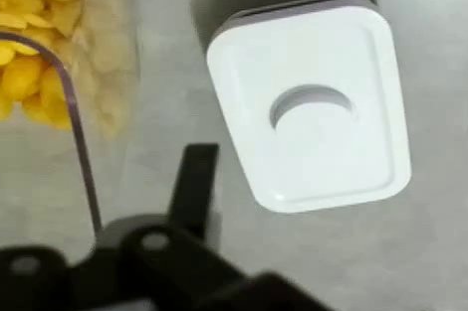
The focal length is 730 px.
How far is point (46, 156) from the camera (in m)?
0.51
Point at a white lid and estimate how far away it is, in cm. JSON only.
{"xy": [302, 62], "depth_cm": 41.3}
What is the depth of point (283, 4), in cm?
41.6
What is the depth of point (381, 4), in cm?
42.5
